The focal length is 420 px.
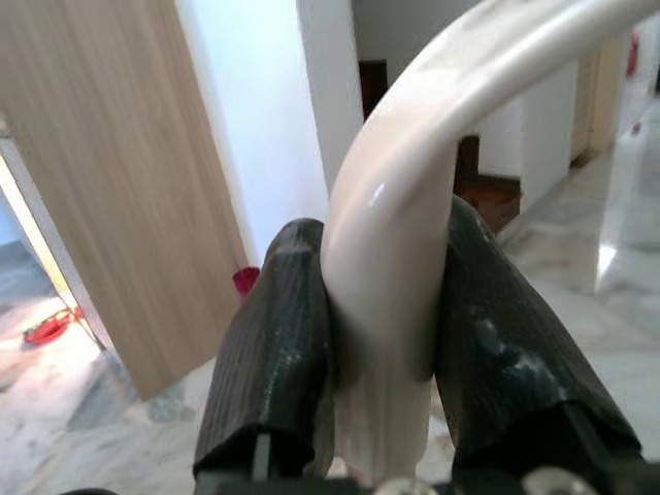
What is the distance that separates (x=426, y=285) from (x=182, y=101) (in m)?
1.119

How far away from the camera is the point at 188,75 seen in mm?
1046

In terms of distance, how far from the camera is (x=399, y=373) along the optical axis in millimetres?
73

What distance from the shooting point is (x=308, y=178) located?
90.1 centimetres

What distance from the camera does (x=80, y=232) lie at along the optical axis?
960mm

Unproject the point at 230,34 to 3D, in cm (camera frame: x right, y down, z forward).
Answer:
(-21.1, -43.6, 88.6)

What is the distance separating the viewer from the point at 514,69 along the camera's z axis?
8.1 cm

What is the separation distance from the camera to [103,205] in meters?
0.982

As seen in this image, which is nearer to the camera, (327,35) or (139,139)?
(327,35)

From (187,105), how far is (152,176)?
0.664 feet

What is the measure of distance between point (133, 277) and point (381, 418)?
1.116 meters

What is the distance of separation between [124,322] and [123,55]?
0.647 meters

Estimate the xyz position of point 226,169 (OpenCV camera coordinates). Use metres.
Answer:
(-0.286, -0.195, 1.155)

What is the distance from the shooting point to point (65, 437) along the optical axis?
3.607 feet

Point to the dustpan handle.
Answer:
[413, 185]

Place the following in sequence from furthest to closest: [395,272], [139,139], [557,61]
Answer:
[139,139] → [557,61] → [395,272]

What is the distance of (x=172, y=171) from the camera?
1076 mm

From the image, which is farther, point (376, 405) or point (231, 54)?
point (231, 54)
